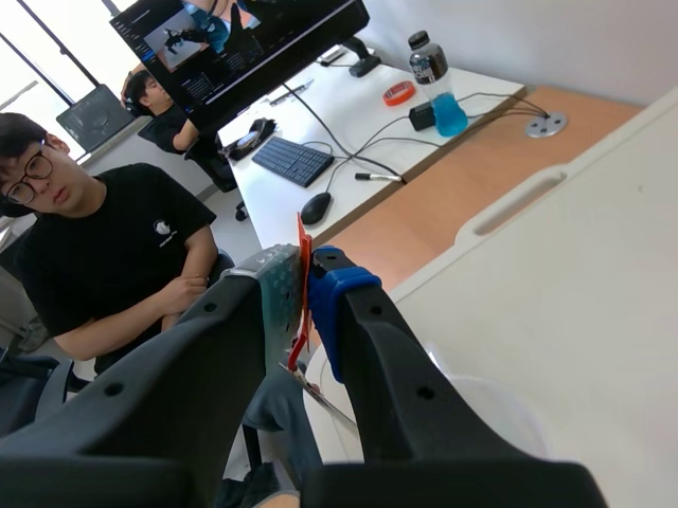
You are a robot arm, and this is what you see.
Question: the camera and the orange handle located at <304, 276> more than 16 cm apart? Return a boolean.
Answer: false

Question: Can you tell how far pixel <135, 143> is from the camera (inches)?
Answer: 115.3

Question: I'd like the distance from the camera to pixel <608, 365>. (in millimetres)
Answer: 268

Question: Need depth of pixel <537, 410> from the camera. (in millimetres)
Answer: 271

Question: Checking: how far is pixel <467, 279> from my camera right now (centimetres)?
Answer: 36.6

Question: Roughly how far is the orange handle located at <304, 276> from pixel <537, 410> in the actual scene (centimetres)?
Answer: 22.4

